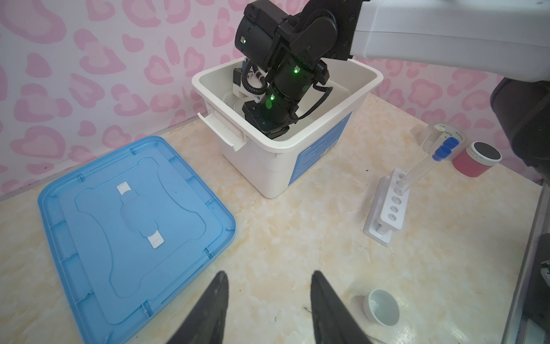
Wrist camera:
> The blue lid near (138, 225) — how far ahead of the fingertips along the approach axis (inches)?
8.5 inches
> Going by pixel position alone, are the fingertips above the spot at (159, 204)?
no
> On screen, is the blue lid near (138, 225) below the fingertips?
no
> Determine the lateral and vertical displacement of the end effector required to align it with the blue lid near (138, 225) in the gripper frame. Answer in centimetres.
23.2 centimetres left, 15.2 centimetres down
